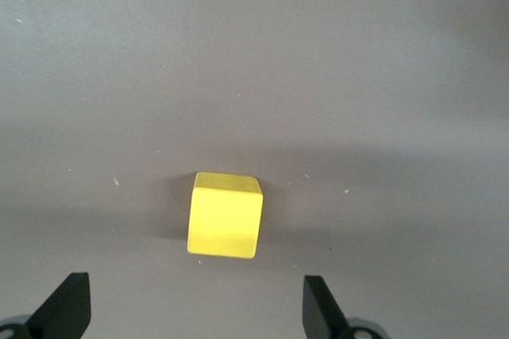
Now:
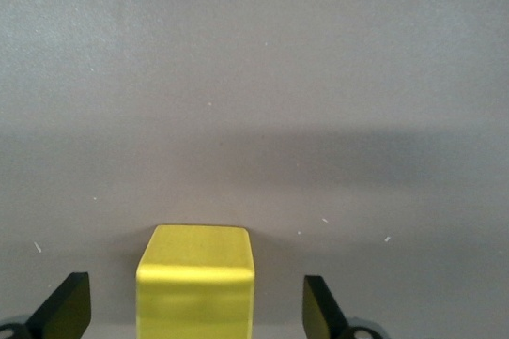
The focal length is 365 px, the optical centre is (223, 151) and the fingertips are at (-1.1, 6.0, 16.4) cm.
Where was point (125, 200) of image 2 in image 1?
[177, 154]
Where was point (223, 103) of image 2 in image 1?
[248, 95]
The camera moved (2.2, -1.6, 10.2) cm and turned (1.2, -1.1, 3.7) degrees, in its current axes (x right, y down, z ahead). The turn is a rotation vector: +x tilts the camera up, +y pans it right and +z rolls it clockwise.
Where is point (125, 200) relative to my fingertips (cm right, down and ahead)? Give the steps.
Match in image 1: (177, 154)
Lens distortion: small
With the camera's turn undone = (177, 154) rotated by (-1.2, 1.1, -3.7) degrees = (185, 164)
Parallax in x = 185 − 125 = 60 px
Pixels from centre = 185 − 223 = -38 px
Depth = (focal length × move right − pixels from centre × move ahead) ÷ parallax = (365 × 2.2 − (-38) × 10.2) ÷ 60 = (803 − (-387.6)) ÷ 60 = 1190.6 ÷ 60 = 19.8 cm
Right of the camera = (x − centre x) × depth ÷ focal length = (125 − 223) × 19.8 ÷ 365 = -5.3 cm
Down from the camera = (y − centre y) × depth ÷ focal length = (200 − 151) × 19.8 ÷ 365 = 2.7 cm
From the fingertips = (right, down, depth) − fingertips = (-5.3, 2.7, 19.8) − (-1.1, 6.0, 16.4) = (-4.2, -3.3, 3.4) cm
Would closing now pinch that exact spot? no
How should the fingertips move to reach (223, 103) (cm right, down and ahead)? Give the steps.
Match in image 1: (248, 95)
Lens distortion: small
With the camera's turn undone = (248, 95) rotated by (-1.2, 1.1, -3.7) degrees = (252, 101)
Parallax in x = 252 − 223 = 29 px
Pixels from centre = 252 − 223 = 29 px
Depth = (focal length × move right − pixels from centre × move ahead) ÷ parallax = (365 × 2.2 − 29 × 10.2) ÷ 29 = (803 − 295.8) ÷ 29 = 507.2 ÷ 29 = 17.5 cm
Right of the camera = (x − centre x) × depth ÷ focal length = (223 − 223) × 17.5 ÷ 365 = 0.0 cm
Down from the camera = (y − centre y) × depth ÷ focal length = (103 − 151) × 17.5 ÷ 365 = -2.3 cm
From the fingertips = (right, down, depth) − fingertips = (0.0, -2.3, 17.5) − (-1.1, 6.0, 16.4) = (1.1, -8.3, 1.1) cm
Would closing now pinch that exact spot? no
